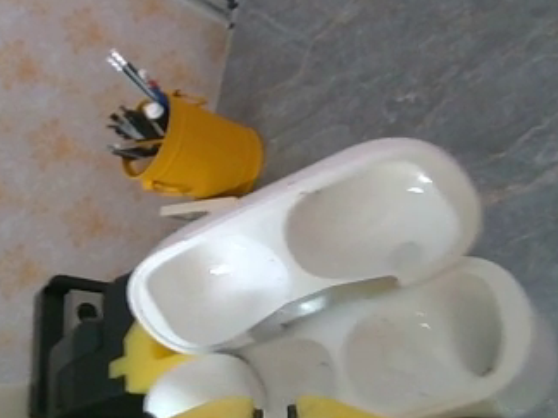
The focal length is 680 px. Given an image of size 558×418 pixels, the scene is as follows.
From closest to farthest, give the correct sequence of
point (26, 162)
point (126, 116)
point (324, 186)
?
point (324, 186), point (126, 116), point (26, 162)

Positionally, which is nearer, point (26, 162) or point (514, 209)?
point (514, 209)

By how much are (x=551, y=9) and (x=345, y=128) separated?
20.6cm

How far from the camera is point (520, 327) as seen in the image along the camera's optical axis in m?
0.094

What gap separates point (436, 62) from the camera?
1.845 feet

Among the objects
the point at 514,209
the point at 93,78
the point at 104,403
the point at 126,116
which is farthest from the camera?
the point at 93,78

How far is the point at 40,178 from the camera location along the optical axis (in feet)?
2.416

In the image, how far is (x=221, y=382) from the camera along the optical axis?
0.111 m

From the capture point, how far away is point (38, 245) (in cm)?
73.4

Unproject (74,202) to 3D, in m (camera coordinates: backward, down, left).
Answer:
(-0.762, -0.008, 0.232)

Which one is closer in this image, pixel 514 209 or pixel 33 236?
pixel 514 209

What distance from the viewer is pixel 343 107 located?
633 mm

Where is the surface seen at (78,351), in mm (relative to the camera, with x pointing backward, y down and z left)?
(-145, 30, 43)

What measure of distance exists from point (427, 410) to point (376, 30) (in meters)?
0.569

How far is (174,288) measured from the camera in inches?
4.46

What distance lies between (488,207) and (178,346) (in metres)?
0.409

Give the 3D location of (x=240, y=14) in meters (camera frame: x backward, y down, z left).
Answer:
(-0.817, -0.240, 0.048)

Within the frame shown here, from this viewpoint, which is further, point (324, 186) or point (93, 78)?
point (93, 78)

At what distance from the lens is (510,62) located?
506 mm

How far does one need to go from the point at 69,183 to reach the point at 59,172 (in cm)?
1.7

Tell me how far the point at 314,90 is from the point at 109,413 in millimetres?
556

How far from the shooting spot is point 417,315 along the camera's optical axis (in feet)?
0.341

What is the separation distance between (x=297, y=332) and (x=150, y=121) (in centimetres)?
58.7
